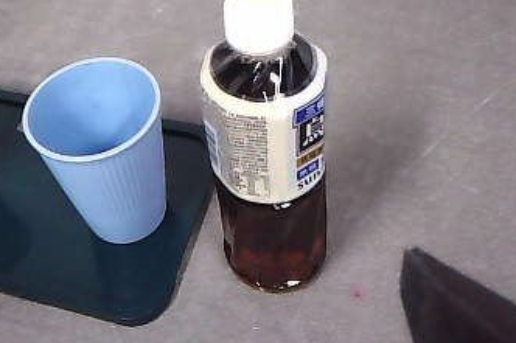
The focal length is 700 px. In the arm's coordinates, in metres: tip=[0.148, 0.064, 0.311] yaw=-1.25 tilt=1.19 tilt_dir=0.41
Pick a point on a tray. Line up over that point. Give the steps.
Tray: at (13, 249)
Spot straight below the gripper: below the image
Gap right in the image ~ -0.157 m
Gap up in the image ~ 0.207 m
Image right, in the arm's axes = (cos(yaw), sin(yaw)) = (cos(-1.25), sin(-1.25)) = (0.315, -0.949)
Image up, in the arm's axes = (-sin(yaw), cos(yaw)) = (0.949, 0.315)
Move = gap right * image right + gap up * image up = -0.157 * (0.315, -0.949) + 0.207 * (0.949, 0.315) = (0.147, 0.214) m
Goal = tip + move = (0.148, 0.064) + (0.147, 0.214) = (0.295, 0.278) m
Length of the move = sqrt(0.147**2 + 0.214**2) = 0.260 m
Already lined up (within 0.02 m)? 0.260 >= 0.02, so no
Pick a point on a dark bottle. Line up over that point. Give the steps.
Dark bottle: at (272, 143)
Spot straight below the gripper: below the image
Gap right in the image ~ 0.024 m
Gap up in the image ~ 0.158 m
Image right, in the arm's axes = (cos(yaw), sin(yaw)) = (cos(-1.25), sin(-1.25)) = (0.315, -0.949)
Image up, in the arm's axes = (-sin(yaw), cos(yaw)) = (0.949, 0.315)
Move = gap right * image right + gap up * image up = 0.024 * (0.315, -0.949) + 0.158 * (0.949, 0.315) = (0.158, 0.027) m
Goal = tip + move = (0.148, 0.064) + (0.158, 0.027) = (0.306, 0.091) m
Length of the move = sqrt(0.158**2 + 0.027**2) = 0.160 m
Already lined up (within 0.02 m)? 0.160 >= 0.02, so no
